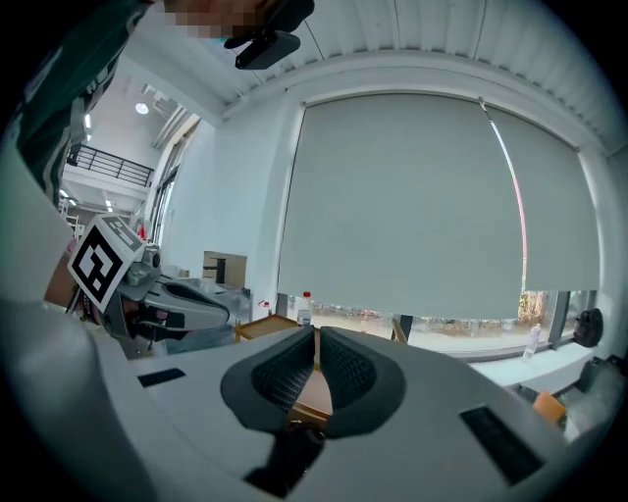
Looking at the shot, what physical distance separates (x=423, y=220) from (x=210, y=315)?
3.702ft

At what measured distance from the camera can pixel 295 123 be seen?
1.26 m

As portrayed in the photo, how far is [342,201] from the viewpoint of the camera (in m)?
1.07

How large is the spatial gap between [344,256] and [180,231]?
2248mm

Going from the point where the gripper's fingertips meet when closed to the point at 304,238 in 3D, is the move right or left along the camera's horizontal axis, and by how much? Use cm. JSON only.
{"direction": "left", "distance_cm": 7.3}

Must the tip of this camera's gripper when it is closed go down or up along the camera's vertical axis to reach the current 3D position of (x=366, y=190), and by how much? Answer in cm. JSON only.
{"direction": "up", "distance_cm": 49.1}

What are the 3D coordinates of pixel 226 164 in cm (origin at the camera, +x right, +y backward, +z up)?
(-98.3, -136.2, 95.9)

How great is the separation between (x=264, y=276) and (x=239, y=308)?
0.991 feet

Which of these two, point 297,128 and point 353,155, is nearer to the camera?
point 353,155

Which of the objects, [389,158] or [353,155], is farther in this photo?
[353,155]

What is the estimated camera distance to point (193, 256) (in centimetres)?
143.0

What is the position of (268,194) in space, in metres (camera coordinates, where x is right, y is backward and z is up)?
(-0.358, -1.074, 0.432)

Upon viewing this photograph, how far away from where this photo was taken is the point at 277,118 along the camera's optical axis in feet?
3.75

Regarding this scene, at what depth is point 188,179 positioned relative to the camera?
1773mm

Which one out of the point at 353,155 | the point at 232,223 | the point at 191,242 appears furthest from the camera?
the point at 191,242

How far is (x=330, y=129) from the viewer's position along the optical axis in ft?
3.84

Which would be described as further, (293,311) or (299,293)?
(293,311)

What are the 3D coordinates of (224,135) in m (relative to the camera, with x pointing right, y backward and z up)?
(-1.222, -1.513, 1.552)

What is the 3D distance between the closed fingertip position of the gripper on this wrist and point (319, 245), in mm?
1000

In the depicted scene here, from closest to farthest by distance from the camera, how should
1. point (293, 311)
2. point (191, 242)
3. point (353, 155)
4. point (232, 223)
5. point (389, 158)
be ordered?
1. point (389, 158)
2. point (353, 155)
3. point (232, 223)
4. point (293, 311)
5. point (191, 242)

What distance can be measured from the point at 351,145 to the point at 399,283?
114.9cm

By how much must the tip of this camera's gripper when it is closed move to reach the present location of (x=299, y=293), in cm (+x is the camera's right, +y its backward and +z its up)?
(-11.1, -102.0, -28.5)

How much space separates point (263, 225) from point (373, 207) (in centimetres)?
80.8

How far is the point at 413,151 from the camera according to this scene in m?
0.89

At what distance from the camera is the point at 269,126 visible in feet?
3.84

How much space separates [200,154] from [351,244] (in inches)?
103.56

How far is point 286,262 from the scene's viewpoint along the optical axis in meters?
1.20
